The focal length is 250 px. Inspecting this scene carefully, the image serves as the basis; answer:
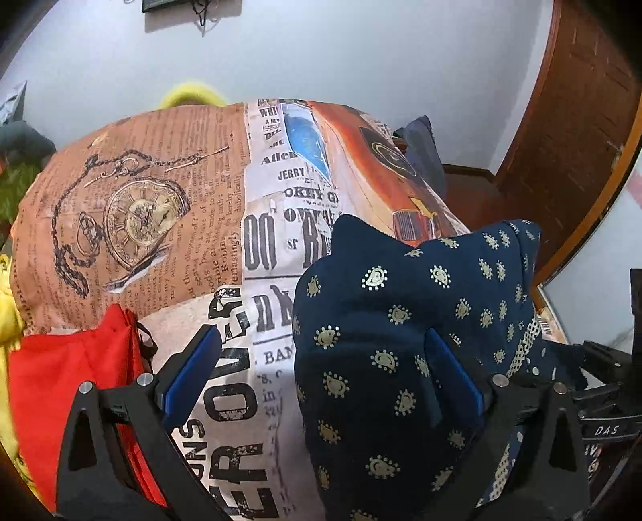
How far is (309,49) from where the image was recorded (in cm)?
78.1

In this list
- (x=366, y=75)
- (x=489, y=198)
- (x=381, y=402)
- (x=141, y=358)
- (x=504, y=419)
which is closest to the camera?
(x=504, y=419)

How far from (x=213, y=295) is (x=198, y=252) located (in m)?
0.054

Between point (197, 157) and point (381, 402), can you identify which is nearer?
point (381, 402)

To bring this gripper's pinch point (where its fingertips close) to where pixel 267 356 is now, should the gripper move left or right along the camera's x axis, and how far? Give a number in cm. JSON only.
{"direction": "left", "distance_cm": 3.8}

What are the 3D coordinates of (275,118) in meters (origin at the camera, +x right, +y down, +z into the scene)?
(-0.079, -0.241, 0.368)

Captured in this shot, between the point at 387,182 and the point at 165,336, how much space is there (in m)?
0.359

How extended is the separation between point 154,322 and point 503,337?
29.8cm

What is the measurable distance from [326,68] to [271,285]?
110.9cm

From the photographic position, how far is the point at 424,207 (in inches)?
14.20

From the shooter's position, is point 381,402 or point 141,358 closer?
point 381,402

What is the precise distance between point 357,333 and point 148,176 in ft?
1.148

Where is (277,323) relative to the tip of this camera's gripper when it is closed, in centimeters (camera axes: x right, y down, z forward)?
(-3.3, 1.4, 4.7)

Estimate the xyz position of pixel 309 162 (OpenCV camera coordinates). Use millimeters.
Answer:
(-15, -118, 287)

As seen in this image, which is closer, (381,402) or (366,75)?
(381,402)

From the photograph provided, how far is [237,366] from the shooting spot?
155 millimetres

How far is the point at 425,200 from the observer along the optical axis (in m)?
0.375

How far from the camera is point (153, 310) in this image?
0.695 feet

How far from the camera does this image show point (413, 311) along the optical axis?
0.098 meters

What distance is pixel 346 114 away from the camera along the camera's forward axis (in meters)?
0.441

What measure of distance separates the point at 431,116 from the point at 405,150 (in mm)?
359

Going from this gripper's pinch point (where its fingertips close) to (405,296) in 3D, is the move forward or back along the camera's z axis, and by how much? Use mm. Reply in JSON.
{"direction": "back", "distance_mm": 34}

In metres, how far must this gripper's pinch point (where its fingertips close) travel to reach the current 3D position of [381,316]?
0.043

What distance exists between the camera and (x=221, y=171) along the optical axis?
0.299 m

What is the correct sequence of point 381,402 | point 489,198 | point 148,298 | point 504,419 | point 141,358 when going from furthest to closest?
point 489,198 → point 148,298 → point 141,358 → point 381,402 → point 504,419

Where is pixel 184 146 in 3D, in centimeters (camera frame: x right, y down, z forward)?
(-21.6, -17.7, 31.6)

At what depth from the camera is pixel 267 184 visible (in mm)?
265
